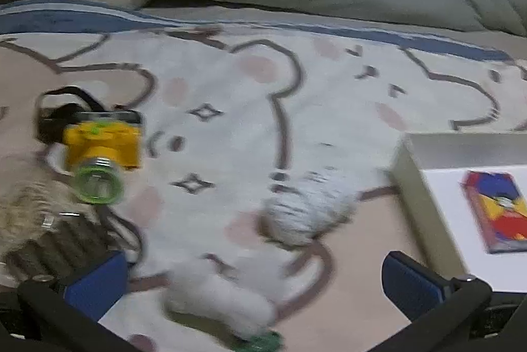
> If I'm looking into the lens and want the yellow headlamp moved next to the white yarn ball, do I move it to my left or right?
left
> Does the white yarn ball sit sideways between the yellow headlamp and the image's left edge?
no
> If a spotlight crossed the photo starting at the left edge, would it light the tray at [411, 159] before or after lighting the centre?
after
